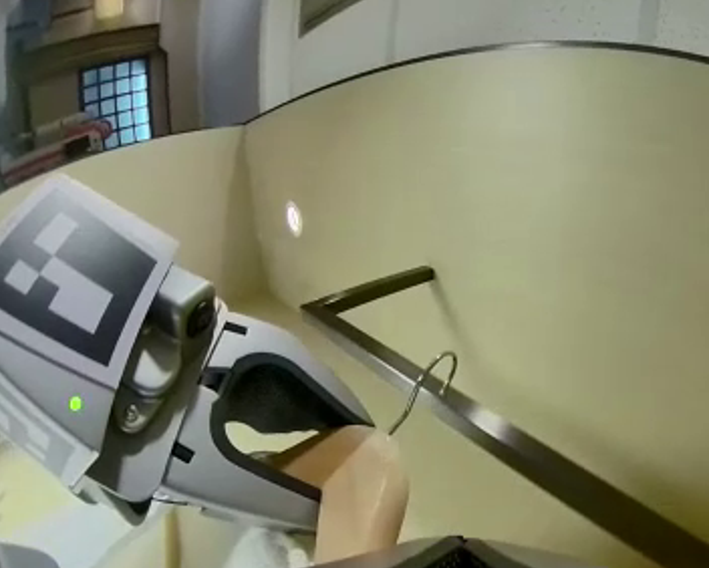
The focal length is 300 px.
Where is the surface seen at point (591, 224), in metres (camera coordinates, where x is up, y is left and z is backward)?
(0.073, -0.218, -0.244)

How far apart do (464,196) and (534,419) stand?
317 mm

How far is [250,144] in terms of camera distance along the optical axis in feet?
3.302

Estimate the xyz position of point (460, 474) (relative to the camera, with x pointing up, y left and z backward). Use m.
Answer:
(-0.299, -0.153, -0.398)

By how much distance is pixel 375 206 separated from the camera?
0.540 metres

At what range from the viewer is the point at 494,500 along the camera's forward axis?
13.41 inches

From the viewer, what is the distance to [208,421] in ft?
0.431

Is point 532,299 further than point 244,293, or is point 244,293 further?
point 244,293

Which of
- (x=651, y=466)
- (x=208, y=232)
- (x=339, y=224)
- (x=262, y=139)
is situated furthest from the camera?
(x=208, y=232)

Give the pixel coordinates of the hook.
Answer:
(436, 373)

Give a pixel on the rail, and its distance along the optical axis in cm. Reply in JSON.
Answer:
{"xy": [625, 508], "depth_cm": 9.0}

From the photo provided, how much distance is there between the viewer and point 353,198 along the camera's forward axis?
592mm

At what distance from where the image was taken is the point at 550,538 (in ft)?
0.845

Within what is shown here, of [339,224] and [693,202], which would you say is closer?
[693,202]

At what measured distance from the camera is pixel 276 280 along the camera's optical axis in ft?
3.625

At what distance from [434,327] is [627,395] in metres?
0.307

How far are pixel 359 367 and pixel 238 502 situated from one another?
1.977ft

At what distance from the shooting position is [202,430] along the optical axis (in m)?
0.128

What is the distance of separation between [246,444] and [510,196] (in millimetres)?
583
